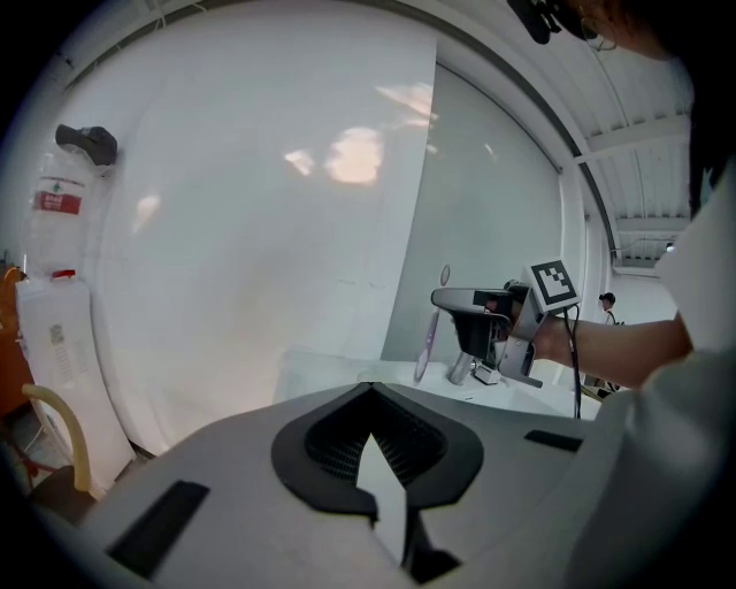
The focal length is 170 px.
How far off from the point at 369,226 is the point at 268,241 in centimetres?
24.0

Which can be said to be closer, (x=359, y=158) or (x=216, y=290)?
(x=216, y=290)

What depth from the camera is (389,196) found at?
0.410 meters

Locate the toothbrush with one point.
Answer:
(428,337)

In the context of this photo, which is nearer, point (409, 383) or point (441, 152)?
point (409, 383)

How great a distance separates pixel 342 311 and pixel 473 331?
28.4 centimetres

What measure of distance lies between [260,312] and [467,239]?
31.47 inches

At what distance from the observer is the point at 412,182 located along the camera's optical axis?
0.421m

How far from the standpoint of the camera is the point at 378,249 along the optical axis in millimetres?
419

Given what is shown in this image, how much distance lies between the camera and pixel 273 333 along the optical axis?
0.377m

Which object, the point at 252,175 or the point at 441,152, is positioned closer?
the point at 252,175

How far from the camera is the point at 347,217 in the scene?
392 millimetres

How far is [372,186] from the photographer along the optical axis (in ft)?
1.303

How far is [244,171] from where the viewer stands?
31.5cm

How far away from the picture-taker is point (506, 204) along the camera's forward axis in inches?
29.06

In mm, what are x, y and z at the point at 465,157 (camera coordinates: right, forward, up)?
(461, 641, 660)

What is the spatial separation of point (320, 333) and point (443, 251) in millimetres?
547

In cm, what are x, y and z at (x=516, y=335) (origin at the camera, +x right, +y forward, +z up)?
(18.6, 17.6, -5.2)
